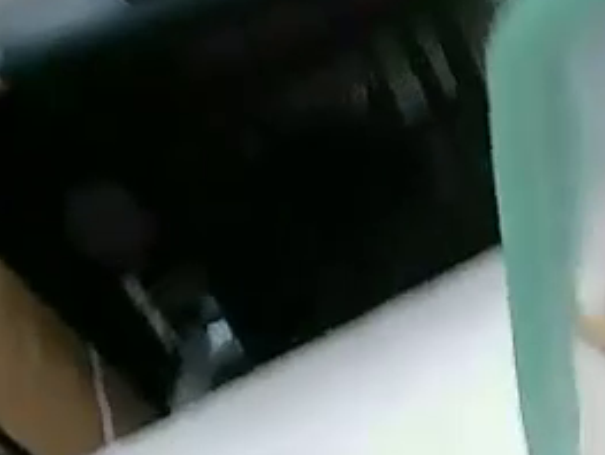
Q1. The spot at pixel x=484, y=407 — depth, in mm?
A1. 477 mm

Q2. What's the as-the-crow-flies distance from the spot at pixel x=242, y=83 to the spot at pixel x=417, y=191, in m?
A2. 0.15 m

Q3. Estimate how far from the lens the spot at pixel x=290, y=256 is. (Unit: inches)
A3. 29 in

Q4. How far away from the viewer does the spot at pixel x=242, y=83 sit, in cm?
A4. 62 cm

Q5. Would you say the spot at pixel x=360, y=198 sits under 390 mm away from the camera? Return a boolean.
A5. false

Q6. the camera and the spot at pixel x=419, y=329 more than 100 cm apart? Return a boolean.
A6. false

